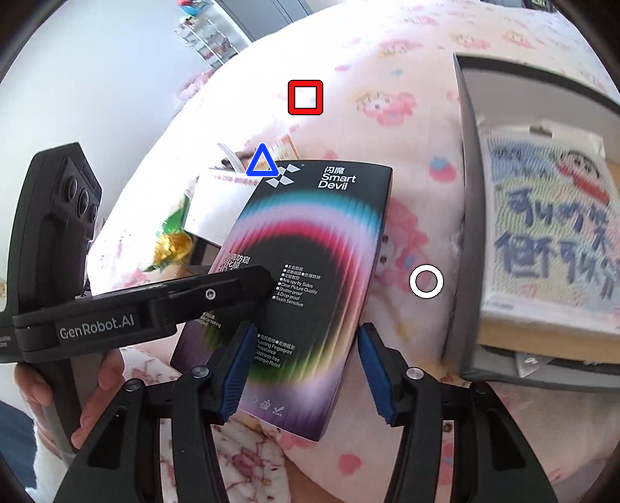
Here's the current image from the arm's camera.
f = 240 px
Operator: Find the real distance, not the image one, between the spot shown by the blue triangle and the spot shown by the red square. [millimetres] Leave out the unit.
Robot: 161
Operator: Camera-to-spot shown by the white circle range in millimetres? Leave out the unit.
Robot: 162
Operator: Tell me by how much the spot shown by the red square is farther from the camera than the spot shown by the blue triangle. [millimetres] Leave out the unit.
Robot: 52
